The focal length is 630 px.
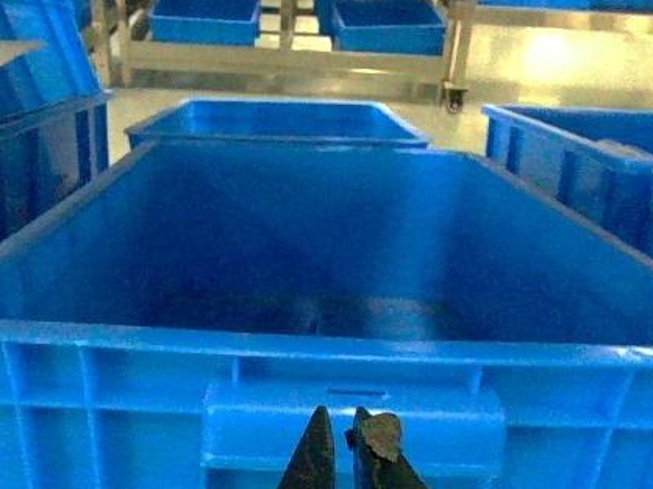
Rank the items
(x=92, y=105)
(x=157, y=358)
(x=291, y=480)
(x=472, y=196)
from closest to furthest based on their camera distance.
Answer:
(x=291, y=480) < (x=157, y=358) < (x=472, y=196) < (x=92, y=105)

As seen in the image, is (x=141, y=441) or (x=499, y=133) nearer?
(x=141, y=441)

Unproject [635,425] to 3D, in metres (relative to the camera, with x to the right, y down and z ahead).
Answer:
(0.110, 0.065, 0.227)

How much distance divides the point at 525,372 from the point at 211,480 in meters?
0.12

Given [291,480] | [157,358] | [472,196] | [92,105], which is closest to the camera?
[291,480]

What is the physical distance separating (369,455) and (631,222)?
616 mm

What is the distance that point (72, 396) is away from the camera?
214 mm

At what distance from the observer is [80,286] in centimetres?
36.5

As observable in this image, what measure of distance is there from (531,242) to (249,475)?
28.8 centimetres

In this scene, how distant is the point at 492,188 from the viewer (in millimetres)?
533

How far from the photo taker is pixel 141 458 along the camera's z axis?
228 mm

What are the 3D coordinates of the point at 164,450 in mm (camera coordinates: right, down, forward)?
(-60, 77, 227)

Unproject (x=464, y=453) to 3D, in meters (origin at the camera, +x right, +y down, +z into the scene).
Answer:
(0.047, 0.072, 0.213)

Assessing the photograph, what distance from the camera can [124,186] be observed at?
47.4 cm

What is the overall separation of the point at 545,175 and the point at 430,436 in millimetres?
656

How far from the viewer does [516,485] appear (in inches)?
9.44

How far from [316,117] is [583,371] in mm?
857

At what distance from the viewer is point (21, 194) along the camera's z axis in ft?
2.26

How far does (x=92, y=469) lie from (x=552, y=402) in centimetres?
17.1

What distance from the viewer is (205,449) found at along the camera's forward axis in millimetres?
209

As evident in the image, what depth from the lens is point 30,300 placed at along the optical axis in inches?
11.46

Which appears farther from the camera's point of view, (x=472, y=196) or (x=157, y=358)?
(x=472, y=196)

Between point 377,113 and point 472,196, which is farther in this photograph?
point 377,113
